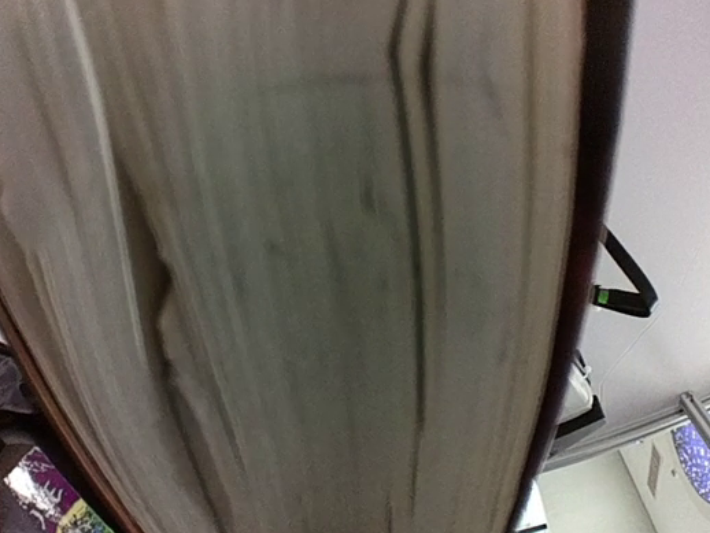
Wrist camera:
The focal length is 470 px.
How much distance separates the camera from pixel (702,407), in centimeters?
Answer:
About 71.2 centimeters
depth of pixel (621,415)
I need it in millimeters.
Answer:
About 768 millimeters
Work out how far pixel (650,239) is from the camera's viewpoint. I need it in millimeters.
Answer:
About 621 millimeters
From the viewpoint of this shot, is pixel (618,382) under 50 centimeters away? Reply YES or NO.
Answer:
NO
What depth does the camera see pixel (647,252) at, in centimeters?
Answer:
About 63.0 centimeters
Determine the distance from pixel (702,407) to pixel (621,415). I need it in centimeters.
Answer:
About 17.6 centimeters
